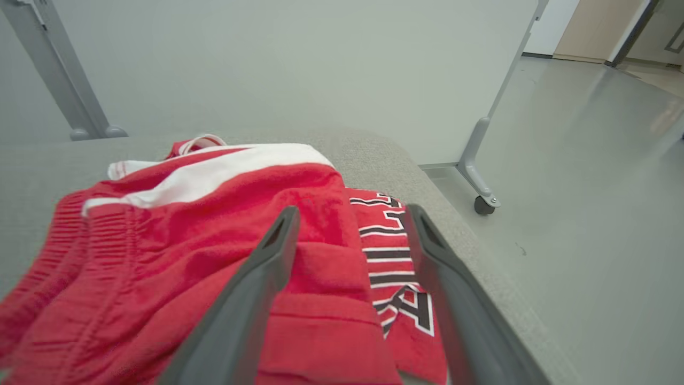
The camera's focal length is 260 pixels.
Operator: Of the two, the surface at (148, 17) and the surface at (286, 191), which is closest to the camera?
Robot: the surface at (286, 191)
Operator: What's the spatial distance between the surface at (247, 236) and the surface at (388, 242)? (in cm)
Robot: 9.2 cm
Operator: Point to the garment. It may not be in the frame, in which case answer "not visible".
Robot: (213, 240)
